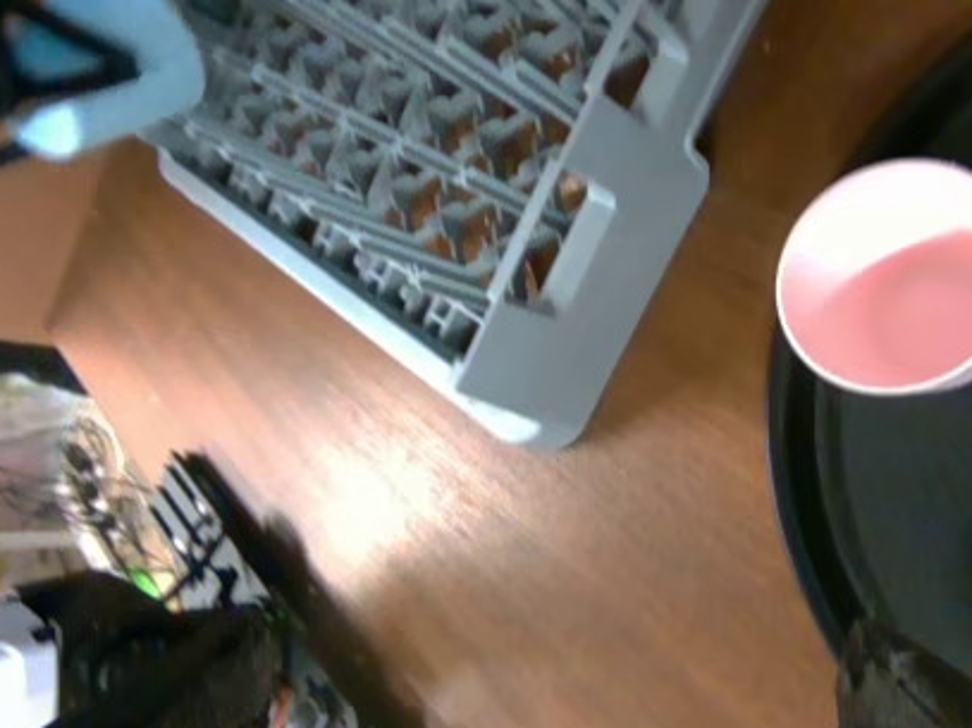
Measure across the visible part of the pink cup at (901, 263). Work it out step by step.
Real span ≈ 7.7 cm
Edges: (901, 161), (901, 395)
Span in the image = 395 - 161 = 234 px
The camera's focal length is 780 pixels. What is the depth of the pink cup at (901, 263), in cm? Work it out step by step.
Depth = focal length * real span / span in the image = 780 * 7.7 / 234 = 25.7 cm
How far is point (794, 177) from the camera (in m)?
0.37
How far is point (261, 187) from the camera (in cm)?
60.4
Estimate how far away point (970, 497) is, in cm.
30.7
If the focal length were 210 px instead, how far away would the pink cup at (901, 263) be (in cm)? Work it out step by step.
Depth = focal length * real span / span in the image = 210 * 7.7 / 234 = 6.9 cm
